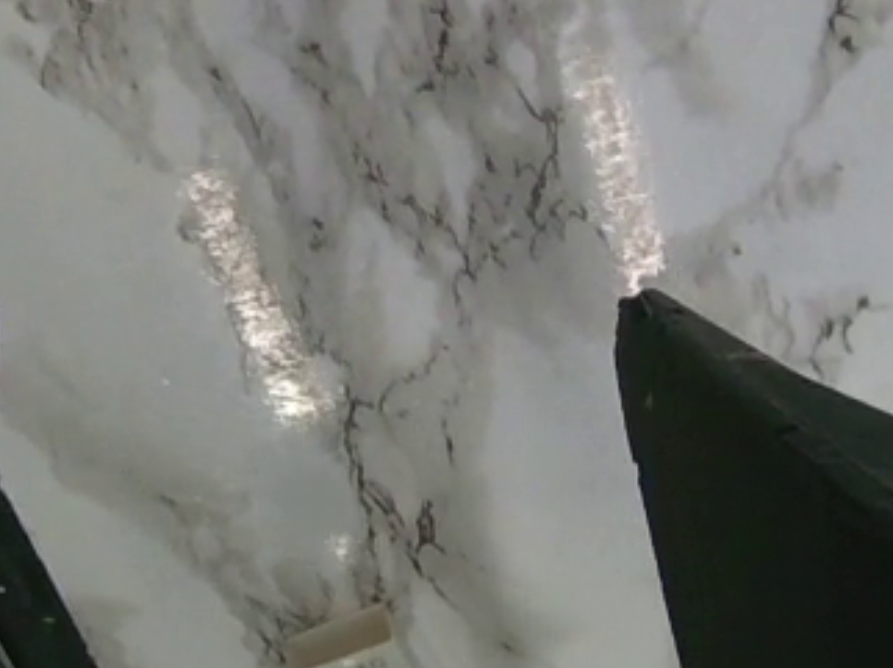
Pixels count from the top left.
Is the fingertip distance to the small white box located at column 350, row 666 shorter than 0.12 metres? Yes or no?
no
